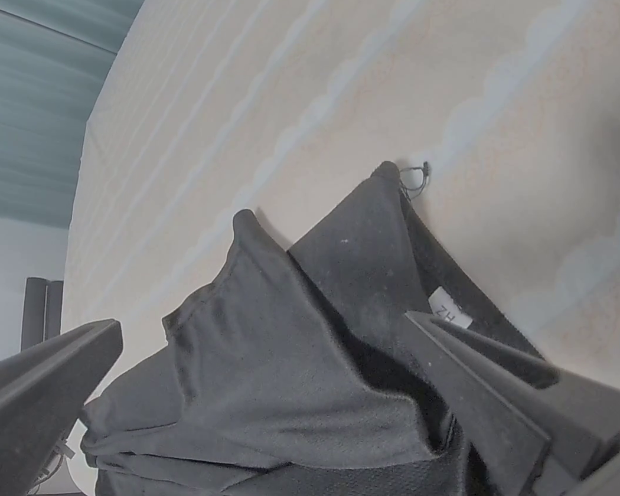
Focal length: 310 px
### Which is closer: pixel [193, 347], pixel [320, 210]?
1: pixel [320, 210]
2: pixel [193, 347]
1

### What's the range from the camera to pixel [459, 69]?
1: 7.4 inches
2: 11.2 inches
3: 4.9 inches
3

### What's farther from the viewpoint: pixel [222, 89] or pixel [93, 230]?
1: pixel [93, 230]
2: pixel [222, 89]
1

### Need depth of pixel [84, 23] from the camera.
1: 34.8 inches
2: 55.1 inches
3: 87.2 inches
1

